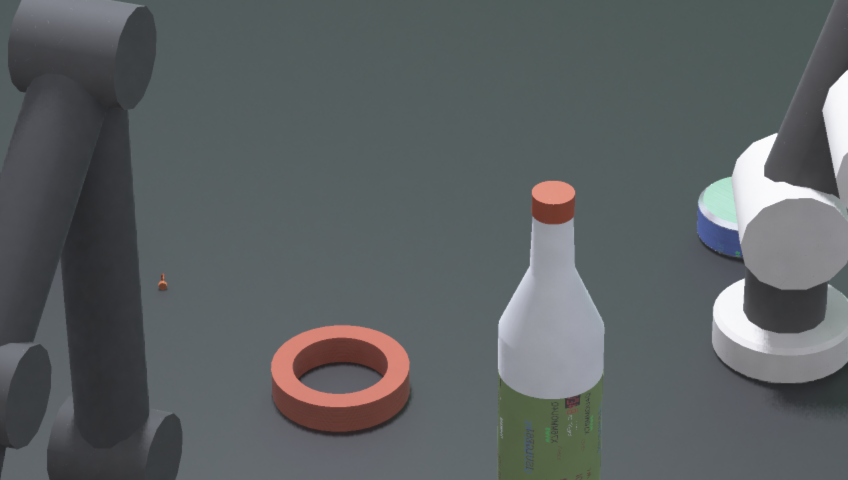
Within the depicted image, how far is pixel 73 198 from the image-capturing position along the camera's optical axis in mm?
2016

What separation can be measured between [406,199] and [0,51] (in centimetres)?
46.4

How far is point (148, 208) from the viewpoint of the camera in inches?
106.47

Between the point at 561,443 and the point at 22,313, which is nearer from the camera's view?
the point at 22,313

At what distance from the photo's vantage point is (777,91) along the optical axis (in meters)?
2.857

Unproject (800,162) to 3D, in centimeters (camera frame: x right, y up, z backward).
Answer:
(29.0, 6.0, -239.6)

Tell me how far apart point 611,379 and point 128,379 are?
0.488 m

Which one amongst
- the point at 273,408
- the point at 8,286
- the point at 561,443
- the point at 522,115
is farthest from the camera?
the point at 522,115

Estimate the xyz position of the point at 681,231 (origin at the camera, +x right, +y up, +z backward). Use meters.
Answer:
(0.221, 0.007, -2.666)

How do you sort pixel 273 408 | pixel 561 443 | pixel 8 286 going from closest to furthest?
pixel 8 286, pixel 561 443, pixel 273 408

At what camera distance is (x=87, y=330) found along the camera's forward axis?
2128 millimetres

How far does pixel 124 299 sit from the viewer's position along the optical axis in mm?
2120

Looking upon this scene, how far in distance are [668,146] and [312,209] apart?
33.0cm

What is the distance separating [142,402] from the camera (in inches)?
85.74

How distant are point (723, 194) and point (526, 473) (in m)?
0.476

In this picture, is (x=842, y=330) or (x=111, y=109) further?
(x=842, y=330)

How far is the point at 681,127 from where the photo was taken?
280.6 cm

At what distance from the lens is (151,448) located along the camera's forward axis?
217.8cm

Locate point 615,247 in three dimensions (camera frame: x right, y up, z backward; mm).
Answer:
(163, -6, -2647)

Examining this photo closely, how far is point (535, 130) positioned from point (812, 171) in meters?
0.457

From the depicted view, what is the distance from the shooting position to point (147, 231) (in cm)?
267.4

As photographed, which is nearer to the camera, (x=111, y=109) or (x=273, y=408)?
(x=111, y=109)

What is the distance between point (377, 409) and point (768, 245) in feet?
1.084
